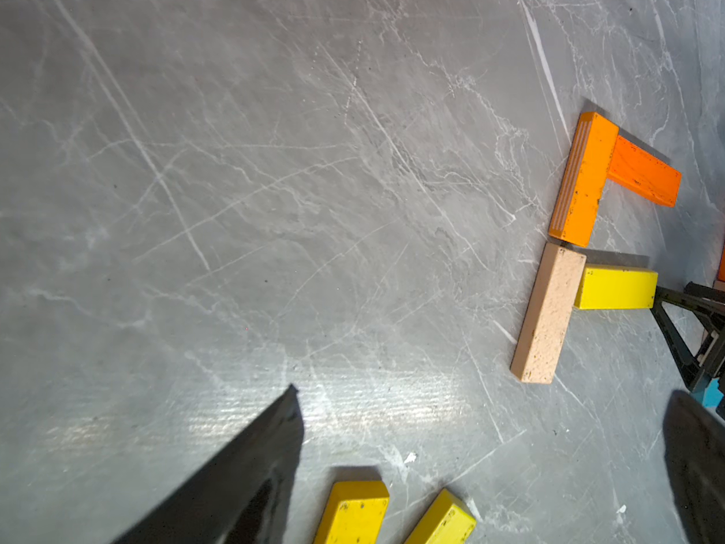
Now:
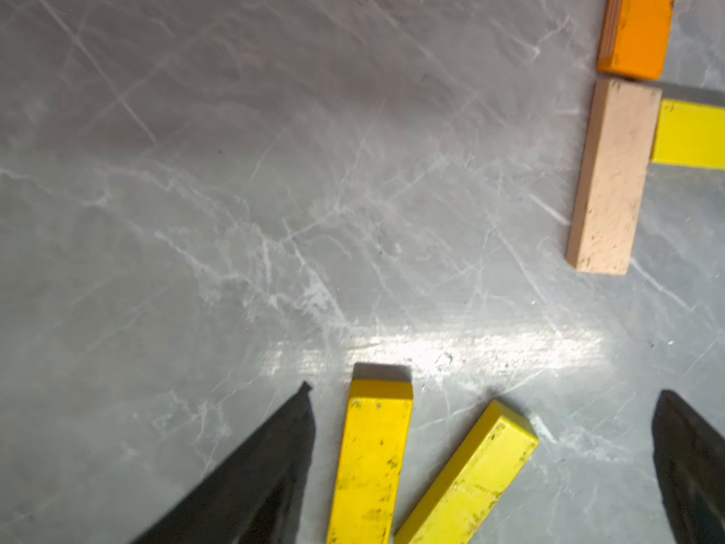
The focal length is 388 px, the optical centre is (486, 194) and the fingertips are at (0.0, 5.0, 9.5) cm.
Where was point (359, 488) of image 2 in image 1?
out of view
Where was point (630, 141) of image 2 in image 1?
[564, 289]
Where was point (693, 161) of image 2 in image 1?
[598, 305]
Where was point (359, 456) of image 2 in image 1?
out of view
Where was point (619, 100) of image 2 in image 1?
[562, 260]
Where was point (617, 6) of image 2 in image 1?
[568, 198]
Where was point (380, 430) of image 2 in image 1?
[359, 528]
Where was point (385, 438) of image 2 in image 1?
[362, 535]
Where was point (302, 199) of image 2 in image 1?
[326, 323]
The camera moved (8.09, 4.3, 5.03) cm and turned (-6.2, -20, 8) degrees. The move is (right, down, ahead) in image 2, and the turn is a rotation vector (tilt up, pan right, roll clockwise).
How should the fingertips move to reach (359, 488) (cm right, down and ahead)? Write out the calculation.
Match in image 1: out of view, so can't triangulate
Depth by eye: about 18.6 cm
Right of the camera: about -6.1 cm
Down from the camera: about 13.2 cm
Offset = (right, down, depth) - fingertips = (-6.1, 13.2, 18.6) - (0.0, 5.0, 9.5) = (-6.1, 8.2, 9.1) cm
Between the fingers? no
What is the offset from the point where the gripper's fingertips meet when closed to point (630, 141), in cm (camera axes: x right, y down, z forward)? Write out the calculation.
Match in image 1: (564, 289)
Lens distortion: small
Without the rotation = (564, 289) rotated by (6.2, 20, -8) degrees = (731, 233)
Parallax in x = 731 - 630 = 101 px
Pixels from centre = 731 - 486 = 245 px
Depth = (focal length * move right - pixels from centre * move ahead) / parallax = (388 * 8.09 - 245 * 5.03) / 101 = (3138.92 - 1232.35) / 101 = 1906.57 / 101 = 18.9 cm
Right of the camera: about 7.0 cm
Down from the camera: about -2.4 cm
Offset = (right, down, depth) - fingertips = (7.0, -2.4, 18.9) - (0.0, 5.0, 9.5) = (7.0, -7.4, 9.4) cm
Between the fingers? no
